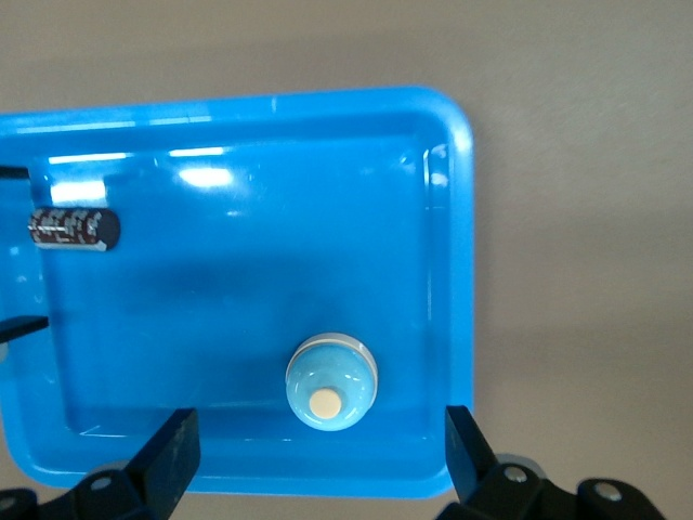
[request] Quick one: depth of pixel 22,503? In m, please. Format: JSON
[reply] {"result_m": 0.096}
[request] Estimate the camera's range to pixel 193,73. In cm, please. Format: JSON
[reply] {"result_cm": 28.3}
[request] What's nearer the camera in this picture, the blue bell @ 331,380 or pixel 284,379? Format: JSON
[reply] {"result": "blue bell @ 331,380"}
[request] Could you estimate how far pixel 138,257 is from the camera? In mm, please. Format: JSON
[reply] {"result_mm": 302}
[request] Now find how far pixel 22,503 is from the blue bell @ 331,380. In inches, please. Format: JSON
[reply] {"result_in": 7.2}
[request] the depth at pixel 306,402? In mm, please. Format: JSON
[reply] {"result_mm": 267}
